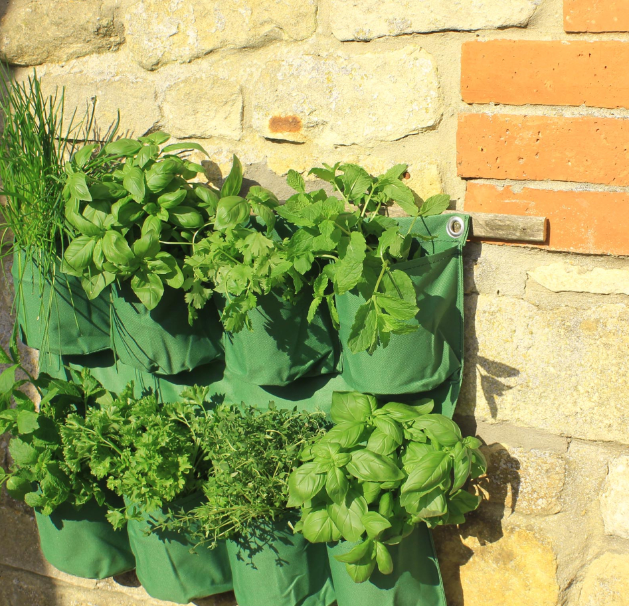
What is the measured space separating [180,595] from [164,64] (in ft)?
3.16

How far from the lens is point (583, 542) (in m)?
1.21

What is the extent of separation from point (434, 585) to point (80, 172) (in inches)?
35.8

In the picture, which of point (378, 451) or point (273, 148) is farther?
point (273, 148)

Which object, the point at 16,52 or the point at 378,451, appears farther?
the point at 16,52

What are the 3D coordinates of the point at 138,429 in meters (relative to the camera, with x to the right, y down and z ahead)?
(-0.30, 0.21, 1.23)

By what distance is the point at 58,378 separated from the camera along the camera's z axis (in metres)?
1.44

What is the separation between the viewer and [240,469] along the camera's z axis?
1.14 metres

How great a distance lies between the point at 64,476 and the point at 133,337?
0.93 feet

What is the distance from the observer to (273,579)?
122 cm

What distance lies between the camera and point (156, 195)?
1151 mm

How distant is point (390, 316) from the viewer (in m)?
0.98

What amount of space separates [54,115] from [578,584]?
48.3 inches

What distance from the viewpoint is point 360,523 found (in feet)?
3.50

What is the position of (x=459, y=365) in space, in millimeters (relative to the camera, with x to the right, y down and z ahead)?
(232, 100, 1179)

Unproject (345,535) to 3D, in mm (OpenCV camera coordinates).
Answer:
(45, 341, 1070)

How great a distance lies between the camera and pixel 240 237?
43.2 inches

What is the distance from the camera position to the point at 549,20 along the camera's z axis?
1066mm

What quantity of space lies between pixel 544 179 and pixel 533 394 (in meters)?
0.34

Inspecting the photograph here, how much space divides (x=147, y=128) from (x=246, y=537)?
76cm

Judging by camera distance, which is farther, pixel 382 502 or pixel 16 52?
pixel 16 52
